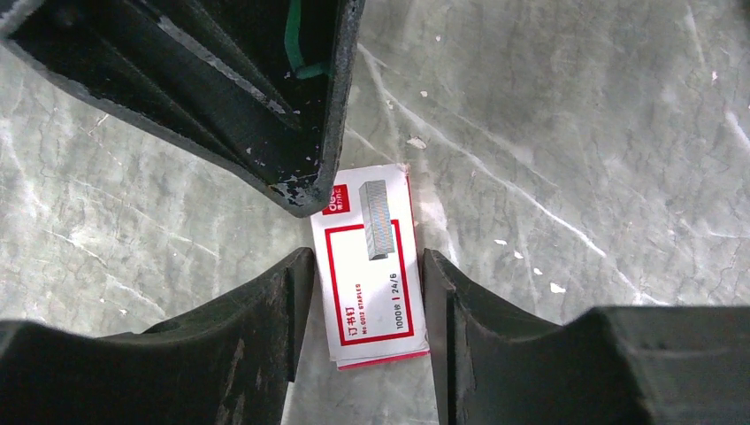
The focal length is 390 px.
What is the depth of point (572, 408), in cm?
4.0
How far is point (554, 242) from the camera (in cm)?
15.7
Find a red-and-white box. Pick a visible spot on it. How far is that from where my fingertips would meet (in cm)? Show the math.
Where the fingertips would meet: pixel (367, 259), depth ≈ 14.9 cm
Red-and-white box: pixel (373, 310), depth ≈ 14.0 cm
Ahead = object depth − fingertip depth = 14.0 − 14.9 = -0.9 cm
Right of the fingertips ≈ 0.3 cm
Down from the fingertips ≈ 1.8 cm
Distance = √(ahead² + right² + down²) = √((-0.9)² + 0.3² + 1.8²) = 2.0 cm
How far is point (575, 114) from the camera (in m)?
0.156
